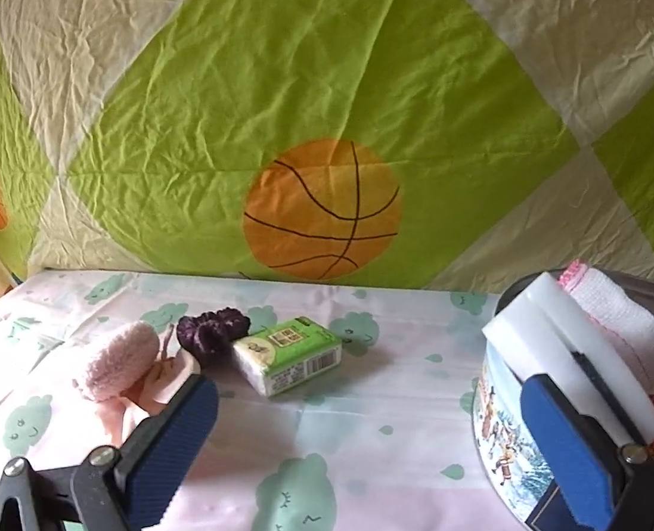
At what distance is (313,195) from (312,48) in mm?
129

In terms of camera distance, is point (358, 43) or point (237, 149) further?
point (237, 149)

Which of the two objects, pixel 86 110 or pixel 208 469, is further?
pixel 86 110

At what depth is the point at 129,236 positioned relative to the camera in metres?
0.371

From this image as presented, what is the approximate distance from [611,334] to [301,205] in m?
0.266

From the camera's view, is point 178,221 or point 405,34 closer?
point 405,34

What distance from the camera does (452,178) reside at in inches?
11.92

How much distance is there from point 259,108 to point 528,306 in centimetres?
26.3

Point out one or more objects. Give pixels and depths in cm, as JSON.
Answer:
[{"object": "tabletop", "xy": [355, 462], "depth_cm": 18.5}]

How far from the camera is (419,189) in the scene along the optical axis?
31.0cm

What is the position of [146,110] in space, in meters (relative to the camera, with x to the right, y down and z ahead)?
(-0.177, -0.148, 0.299)

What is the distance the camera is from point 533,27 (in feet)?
0.743

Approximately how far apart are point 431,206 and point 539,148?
0.385 feet

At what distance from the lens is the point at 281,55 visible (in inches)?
10.50

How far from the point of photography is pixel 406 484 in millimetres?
169

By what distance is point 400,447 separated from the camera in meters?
0.194

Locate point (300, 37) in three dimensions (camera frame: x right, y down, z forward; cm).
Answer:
(-2.6, -18.8, 25.9)

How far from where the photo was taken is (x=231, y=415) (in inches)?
8.64
